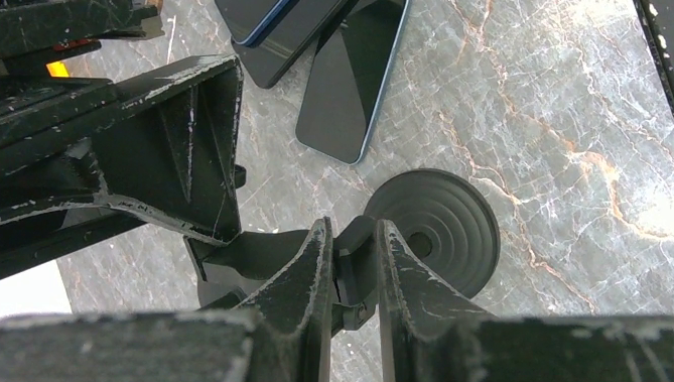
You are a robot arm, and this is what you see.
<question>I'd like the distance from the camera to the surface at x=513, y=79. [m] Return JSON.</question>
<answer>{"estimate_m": 0.30}</answer>
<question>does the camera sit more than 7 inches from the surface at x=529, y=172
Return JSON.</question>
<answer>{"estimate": true}</answer>
